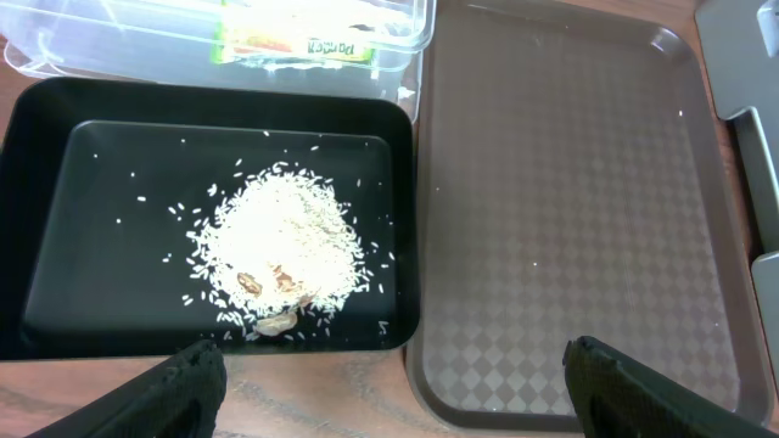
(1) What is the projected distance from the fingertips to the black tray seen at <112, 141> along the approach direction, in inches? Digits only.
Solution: 8.9
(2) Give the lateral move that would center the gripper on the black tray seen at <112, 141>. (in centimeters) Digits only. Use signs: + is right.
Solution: -21.5
